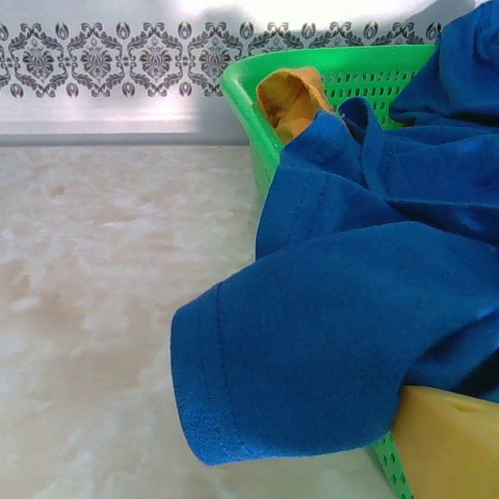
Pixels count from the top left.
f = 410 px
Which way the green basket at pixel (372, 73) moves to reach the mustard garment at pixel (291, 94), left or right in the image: left.
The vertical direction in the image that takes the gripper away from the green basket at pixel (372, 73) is down.
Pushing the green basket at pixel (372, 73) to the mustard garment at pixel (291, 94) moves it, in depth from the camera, closer
